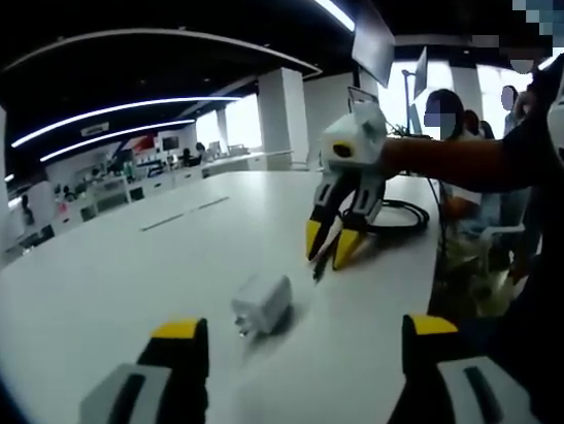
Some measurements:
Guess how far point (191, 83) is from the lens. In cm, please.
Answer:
Along the camera's viewing axis, point (191, 83) is 402.6 cm out.
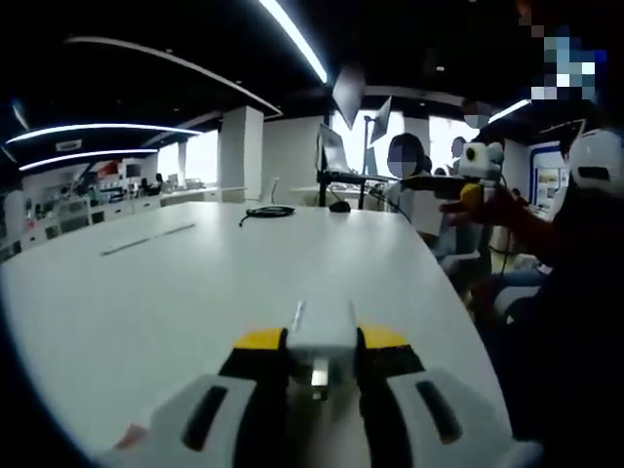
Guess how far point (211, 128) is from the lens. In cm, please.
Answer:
Along the camera's viewing axis, point (211, 128) is 509.1 cm out.
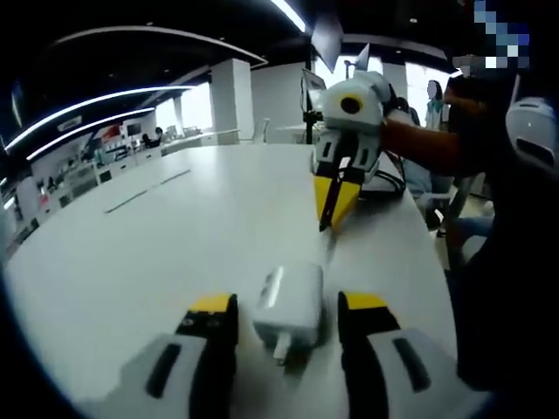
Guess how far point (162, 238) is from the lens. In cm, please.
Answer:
Along the camera's viewing axis, point (162, 238) is 20.0 cm out.
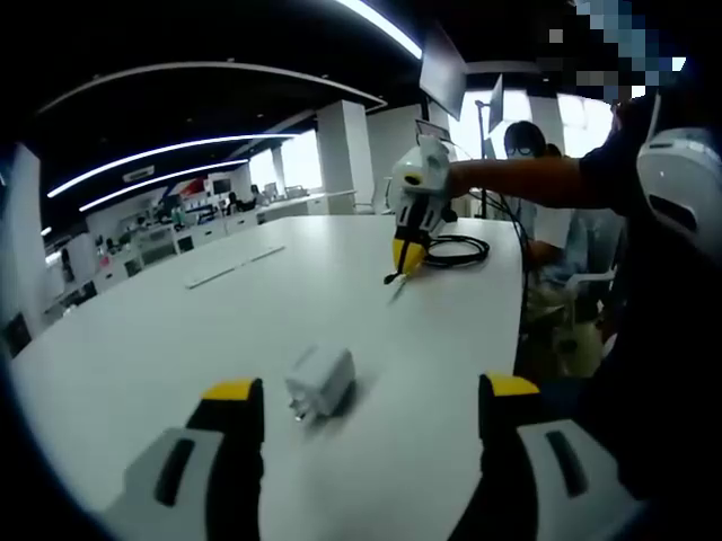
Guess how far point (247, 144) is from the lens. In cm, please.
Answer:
Along the camera's viewing axis, point (247, 144) is 540.5 cm out.
